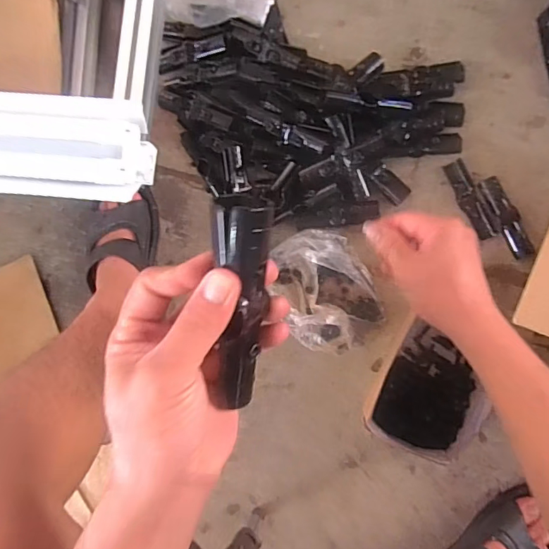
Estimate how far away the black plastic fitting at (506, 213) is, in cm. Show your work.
Endpoints: (488, 177), (526, 259)
Physical span ≈ 13.5 cm
Span in pixels = √((526 - 488)² + (259 - 177)²) = 90 px
Focal length ≈ 470 px
Depth = focal length × physical span / span in pixels = 470 × 13.5 / 90 = 70.5 cm
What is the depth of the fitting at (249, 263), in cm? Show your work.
Endpoints: (241, 194), (236, 409)
Physical span ≈ 12.7 cm
Span in pixels = √((241 - 236)² + (409 - 194)²) = 215 px
Depth = focal length × physical span / span in pixels = 470 × 12.7 / 215 = 27.8 cm
